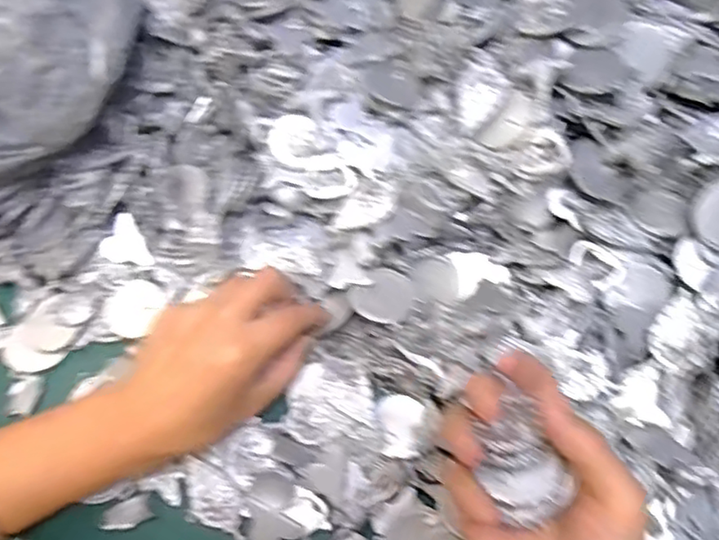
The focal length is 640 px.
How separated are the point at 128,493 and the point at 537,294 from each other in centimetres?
26.9

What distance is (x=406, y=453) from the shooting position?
374mm

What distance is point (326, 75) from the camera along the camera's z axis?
408 mm

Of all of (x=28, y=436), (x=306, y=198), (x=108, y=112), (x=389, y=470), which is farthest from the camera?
(x=108, y=112)

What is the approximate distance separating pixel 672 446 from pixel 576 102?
0.683 feet

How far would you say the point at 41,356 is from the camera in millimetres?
413

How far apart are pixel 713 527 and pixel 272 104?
0.362 meters

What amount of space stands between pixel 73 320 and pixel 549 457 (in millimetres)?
301

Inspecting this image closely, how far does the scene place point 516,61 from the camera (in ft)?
1.266

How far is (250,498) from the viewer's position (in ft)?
1.212

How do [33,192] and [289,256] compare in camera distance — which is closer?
[289,256]

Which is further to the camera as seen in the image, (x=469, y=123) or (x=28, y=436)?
(x=469, y=123)

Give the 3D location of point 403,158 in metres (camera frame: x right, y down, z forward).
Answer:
(0.028, -0.070, 0.402)

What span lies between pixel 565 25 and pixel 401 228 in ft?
0.514

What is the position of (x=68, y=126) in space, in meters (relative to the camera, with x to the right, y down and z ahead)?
(-0.182, -0.090, 0.401)

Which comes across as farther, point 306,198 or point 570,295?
point 306,198

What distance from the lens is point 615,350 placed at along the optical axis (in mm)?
374

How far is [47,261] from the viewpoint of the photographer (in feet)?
1.401

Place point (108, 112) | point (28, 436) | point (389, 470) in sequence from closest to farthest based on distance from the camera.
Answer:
point (28, 436)
point (389, 470)
point (108, 112)

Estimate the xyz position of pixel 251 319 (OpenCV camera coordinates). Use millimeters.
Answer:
(-58, 26, 344)

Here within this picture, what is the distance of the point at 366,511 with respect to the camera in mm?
367

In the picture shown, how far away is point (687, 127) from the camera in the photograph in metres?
0.377

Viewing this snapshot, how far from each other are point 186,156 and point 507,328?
247mm
